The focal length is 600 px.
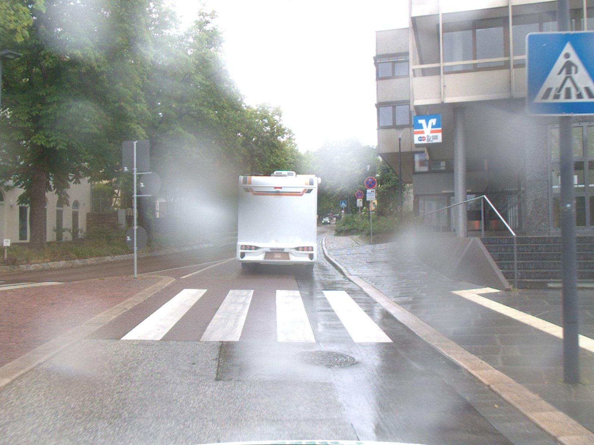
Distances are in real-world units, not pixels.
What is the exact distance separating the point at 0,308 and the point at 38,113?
10973 mm

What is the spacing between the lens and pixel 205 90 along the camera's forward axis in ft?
97.2

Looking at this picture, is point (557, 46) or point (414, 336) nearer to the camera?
point (557, 46)

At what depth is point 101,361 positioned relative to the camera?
6.58 m

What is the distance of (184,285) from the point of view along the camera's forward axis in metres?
13.9

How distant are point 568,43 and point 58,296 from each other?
389 inches

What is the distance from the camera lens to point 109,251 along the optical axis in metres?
23.6

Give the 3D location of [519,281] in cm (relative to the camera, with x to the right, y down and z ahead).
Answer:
(411, 104, 1117)

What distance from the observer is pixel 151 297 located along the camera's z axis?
11675 mm

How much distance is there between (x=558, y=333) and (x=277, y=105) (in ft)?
171

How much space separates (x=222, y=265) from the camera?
1925 cm

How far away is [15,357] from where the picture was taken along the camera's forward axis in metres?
6.45

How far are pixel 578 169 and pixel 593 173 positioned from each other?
3304 mm

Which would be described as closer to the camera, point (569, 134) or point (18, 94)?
point (569, 134)

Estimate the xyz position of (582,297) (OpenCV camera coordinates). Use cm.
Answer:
(552, 139, 1169)

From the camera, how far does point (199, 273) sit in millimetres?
16923

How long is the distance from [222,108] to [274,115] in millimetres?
28582

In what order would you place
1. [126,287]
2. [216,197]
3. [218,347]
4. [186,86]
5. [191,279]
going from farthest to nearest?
1. [216,197]
2. [186,86]
3. [191,279]
4. [126,287]
5. [218,347]

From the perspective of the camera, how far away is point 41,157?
21.8m

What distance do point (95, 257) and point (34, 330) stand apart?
14609 millimetres

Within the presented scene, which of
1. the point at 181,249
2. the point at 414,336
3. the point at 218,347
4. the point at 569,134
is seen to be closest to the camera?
the point at 218,347

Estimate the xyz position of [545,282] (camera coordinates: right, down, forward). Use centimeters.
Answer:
(475, 109, 1155)
